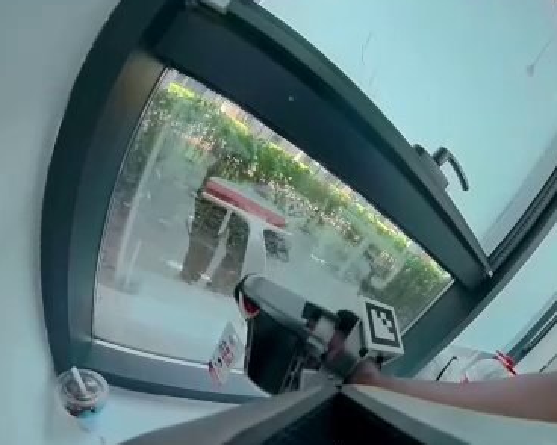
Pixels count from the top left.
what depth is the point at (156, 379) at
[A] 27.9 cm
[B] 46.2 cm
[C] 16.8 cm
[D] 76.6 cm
[B] 46.2 cm
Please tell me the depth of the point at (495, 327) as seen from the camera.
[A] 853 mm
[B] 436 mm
[A] 853 mm
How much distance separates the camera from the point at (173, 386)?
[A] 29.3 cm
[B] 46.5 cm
[B] 46.5 cm
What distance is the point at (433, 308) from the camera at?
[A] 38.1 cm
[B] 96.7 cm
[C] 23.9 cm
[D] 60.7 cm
[D] 60.7 cm
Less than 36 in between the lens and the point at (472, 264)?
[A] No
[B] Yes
[B] Yes
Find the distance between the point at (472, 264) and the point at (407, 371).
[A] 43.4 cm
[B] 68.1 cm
[A] 43.4 cm
